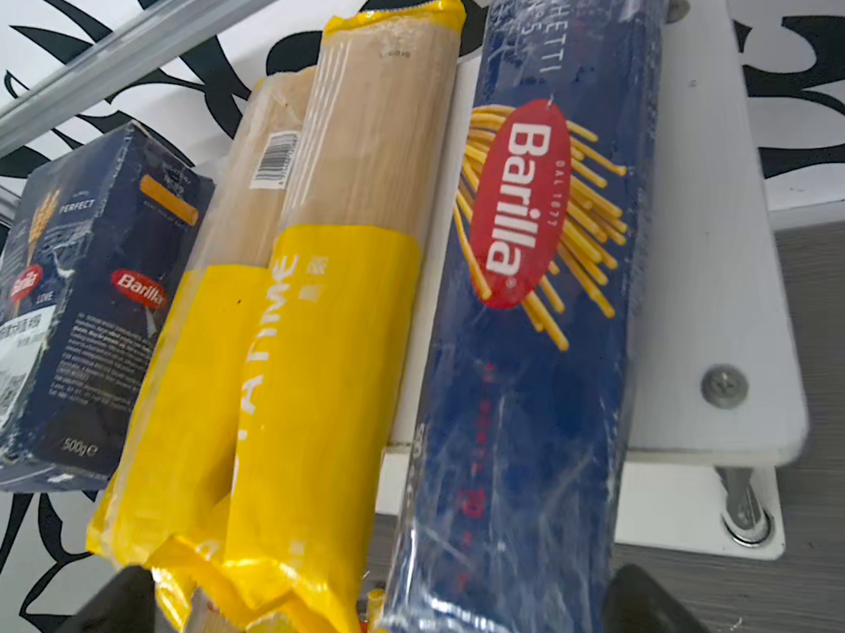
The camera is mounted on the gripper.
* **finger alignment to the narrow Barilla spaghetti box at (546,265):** right: 54 mm, up: 13 mm
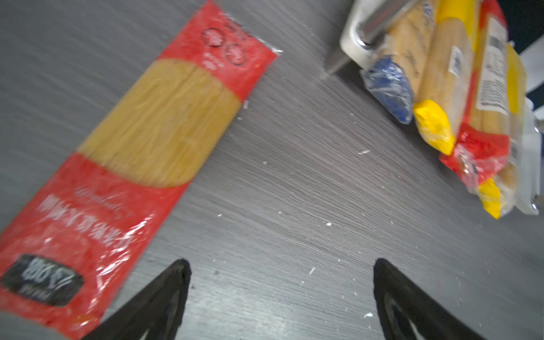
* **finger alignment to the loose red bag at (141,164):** left: 107 mm, up: 19 mm
